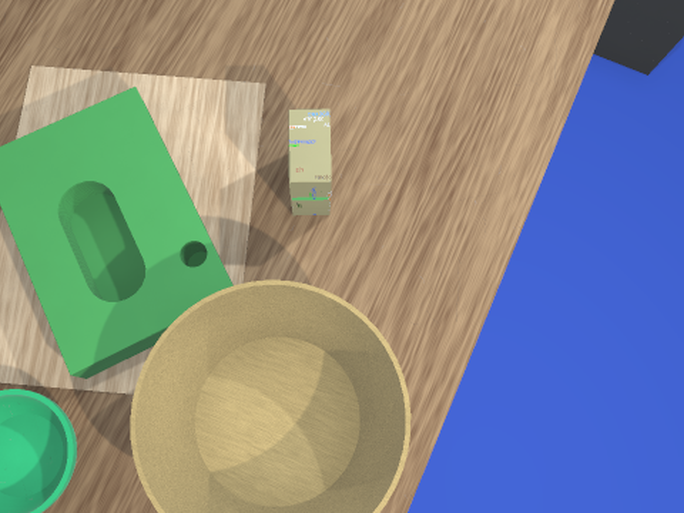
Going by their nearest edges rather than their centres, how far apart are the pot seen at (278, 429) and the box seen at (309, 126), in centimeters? 8.2cm
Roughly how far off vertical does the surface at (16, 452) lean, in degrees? 90°
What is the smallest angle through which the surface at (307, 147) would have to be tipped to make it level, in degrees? 0°
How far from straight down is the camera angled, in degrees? 15°
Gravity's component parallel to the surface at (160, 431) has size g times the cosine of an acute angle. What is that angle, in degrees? 18°
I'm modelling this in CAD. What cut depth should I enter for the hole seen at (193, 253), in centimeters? 3.7cm
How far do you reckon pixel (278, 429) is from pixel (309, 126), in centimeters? 25.5cm
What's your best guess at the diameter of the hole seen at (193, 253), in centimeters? 2.3cm
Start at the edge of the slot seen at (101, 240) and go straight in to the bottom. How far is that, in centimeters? 3.3cm
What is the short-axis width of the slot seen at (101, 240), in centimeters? 5.1cm
